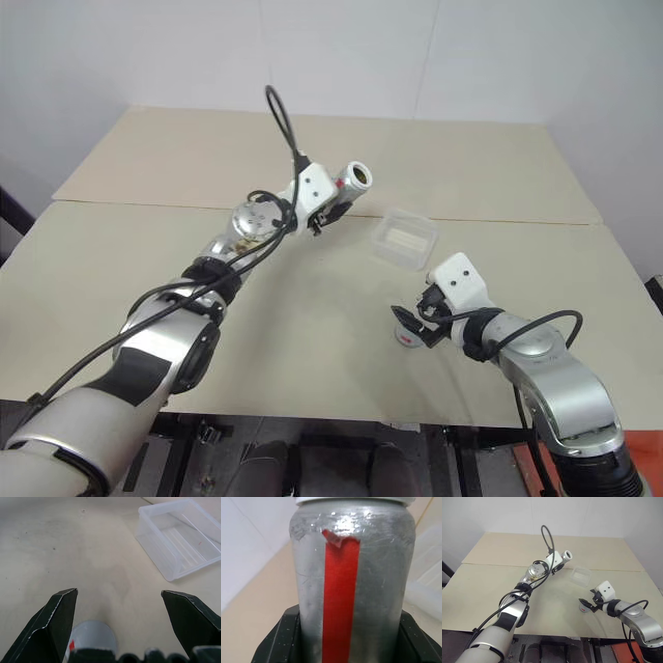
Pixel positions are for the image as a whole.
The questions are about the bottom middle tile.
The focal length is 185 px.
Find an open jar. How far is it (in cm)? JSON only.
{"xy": [351, 579], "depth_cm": 5.6}
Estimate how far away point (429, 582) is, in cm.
19.9
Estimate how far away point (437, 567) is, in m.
0.21
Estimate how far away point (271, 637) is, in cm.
6.6
